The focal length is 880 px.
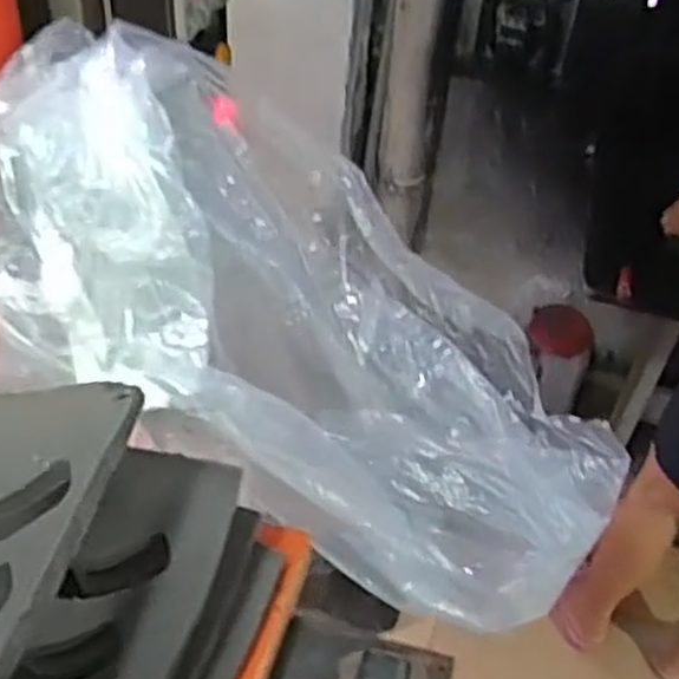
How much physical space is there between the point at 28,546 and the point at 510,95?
1.486 m

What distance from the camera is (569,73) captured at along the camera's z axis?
164.6 centimetres

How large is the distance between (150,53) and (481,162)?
4.317 feet

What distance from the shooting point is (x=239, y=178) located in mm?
681

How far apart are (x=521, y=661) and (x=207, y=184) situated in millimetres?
1183

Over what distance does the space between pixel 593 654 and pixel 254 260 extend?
133.5 cm

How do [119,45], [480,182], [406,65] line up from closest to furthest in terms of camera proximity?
[119,45] → [406,65] → [480,182]

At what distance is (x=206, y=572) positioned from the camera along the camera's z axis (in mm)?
547

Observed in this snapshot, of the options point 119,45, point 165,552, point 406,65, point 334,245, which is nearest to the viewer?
point 165,552

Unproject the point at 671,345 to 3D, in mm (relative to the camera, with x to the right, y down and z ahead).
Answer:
(631, 12, 1621)

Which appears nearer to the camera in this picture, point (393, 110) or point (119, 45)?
point (119, 45)

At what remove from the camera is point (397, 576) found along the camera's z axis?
2.333 feet

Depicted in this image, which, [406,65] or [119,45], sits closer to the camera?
[119,45]

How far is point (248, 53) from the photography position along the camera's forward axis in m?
1.585

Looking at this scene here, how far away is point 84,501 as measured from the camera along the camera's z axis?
1.510 feet

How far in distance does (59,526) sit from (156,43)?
35.7 cm

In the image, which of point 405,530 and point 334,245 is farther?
point 334,245

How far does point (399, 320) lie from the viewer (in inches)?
33.51

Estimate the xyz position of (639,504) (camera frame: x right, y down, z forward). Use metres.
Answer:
(0.539, 0.297, 1.543)

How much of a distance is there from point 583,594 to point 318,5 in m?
1.232

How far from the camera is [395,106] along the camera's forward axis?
1.717 metres

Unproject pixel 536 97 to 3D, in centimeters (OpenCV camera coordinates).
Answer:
(39.2, -48.3, 170.8)

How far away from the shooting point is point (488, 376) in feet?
2.855
